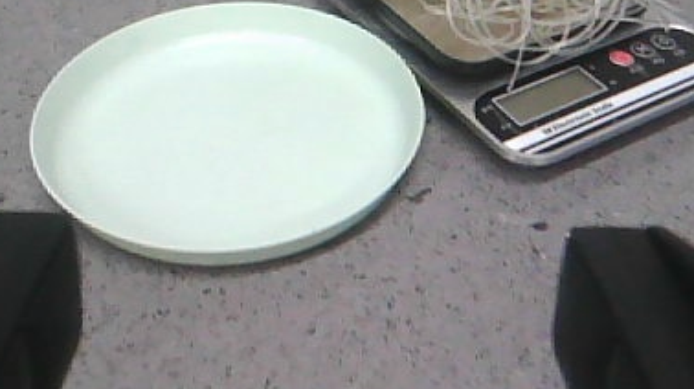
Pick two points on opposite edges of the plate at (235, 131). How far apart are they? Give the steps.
True size ~ 18.0 cm
Edges: (33, 158), (423, 109)
Size in the image = sqrt((423 - 33)**2 + (158 - 109)**2) = 393 px
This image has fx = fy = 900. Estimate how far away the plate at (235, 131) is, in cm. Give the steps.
Depth = focal length * true size / size in the image = 900 * 18.0 / 393 = 41.2 cm
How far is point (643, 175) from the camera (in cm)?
41.7
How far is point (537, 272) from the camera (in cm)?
37.1
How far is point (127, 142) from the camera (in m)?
0.43
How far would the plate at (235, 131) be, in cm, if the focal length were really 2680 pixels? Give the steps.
Depth = focal length * true size / size in the image = 2680 * 18.0 / 393 = 122.7 cm
